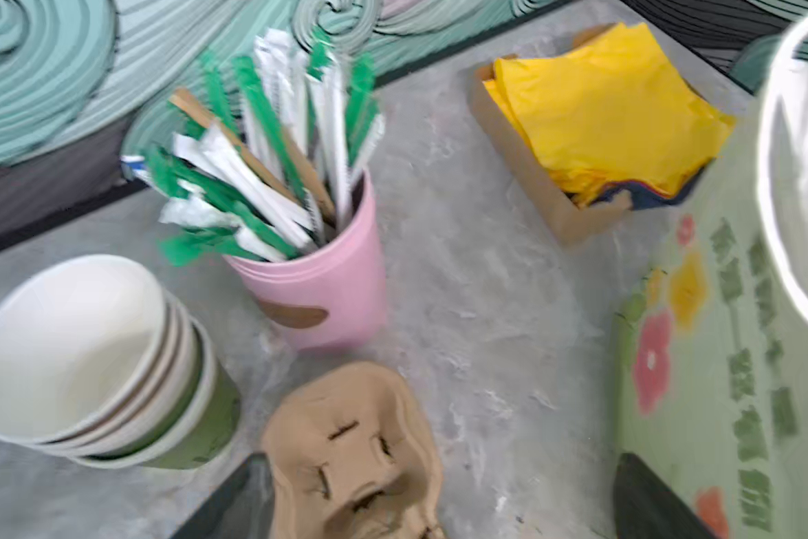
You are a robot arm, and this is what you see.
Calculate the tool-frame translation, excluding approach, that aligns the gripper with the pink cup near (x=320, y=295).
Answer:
78 mm left, then 101 mm down.
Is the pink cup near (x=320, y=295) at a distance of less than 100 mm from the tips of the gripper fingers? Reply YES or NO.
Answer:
NO.
